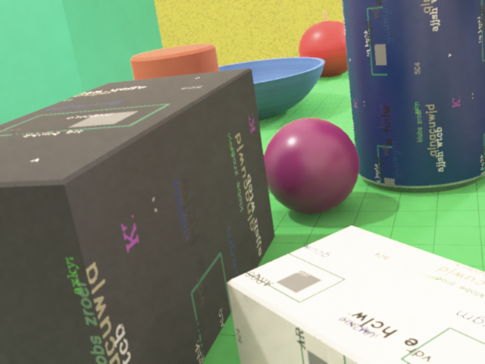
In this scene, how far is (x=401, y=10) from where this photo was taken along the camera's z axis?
24.2 centimetres

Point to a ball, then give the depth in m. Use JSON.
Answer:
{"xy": [311, 165], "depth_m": 0.241}

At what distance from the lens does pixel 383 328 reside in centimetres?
11.0

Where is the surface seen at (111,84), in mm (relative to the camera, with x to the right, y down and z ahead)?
(-53, -39, 237)

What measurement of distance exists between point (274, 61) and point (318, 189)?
0.309 meters

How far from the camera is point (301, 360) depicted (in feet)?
0.390

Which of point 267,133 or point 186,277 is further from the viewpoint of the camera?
point 267,133

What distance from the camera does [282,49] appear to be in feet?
12.027

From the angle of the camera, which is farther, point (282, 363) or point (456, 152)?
point (456, 152)

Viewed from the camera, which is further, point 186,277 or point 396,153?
point 396,153

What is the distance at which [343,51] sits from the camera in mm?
575

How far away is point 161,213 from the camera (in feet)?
0.487

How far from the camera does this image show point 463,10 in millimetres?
241

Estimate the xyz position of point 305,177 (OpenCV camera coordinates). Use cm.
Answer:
(2.6, -0.2, 24.2)

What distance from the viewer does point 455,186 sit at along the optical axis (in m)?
0.265

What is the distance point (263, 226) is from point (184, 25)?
3.616m

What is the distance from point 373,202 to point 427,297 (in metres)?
0.153

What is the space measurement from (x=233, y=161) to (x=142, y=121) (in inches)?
2.10
